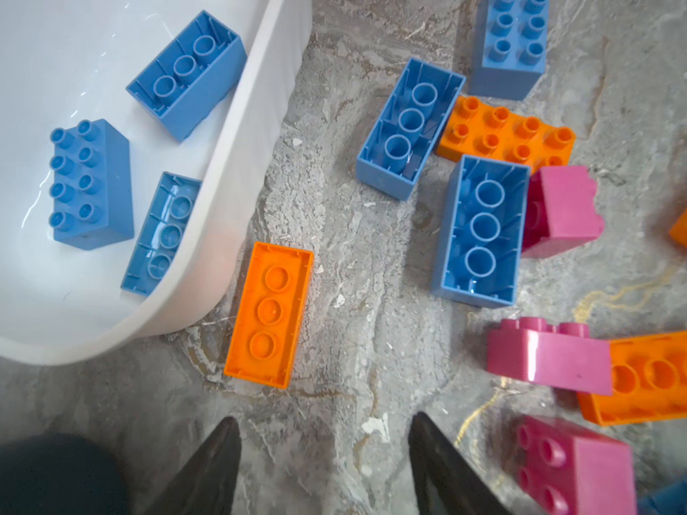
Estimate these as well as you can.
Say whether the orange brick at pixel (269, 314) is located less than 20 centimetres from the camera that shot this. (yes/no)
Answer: Yes
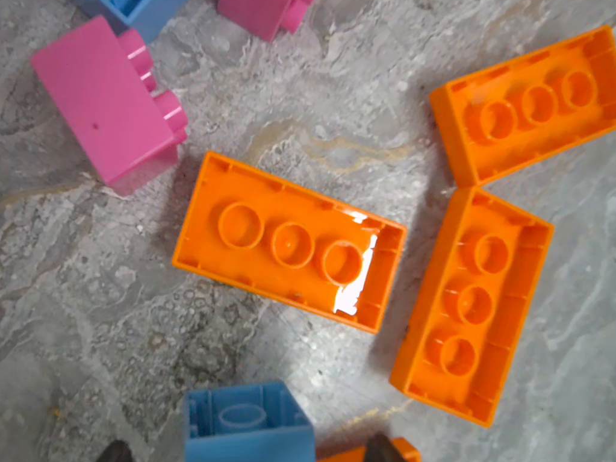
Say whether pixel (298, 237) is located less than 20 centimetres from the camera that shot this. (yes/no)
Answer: Yes
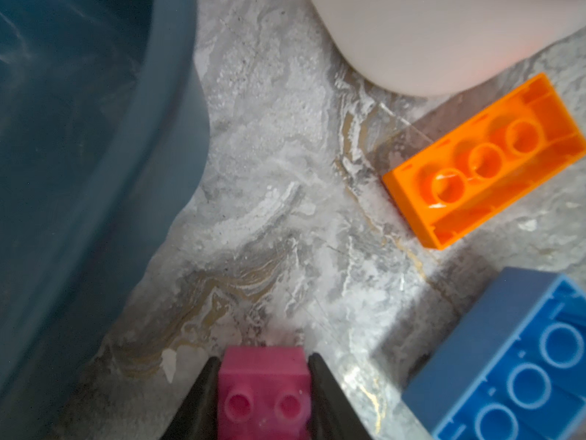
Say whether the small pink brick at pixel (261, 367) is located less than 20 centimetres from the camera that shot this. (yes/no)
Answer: Yes
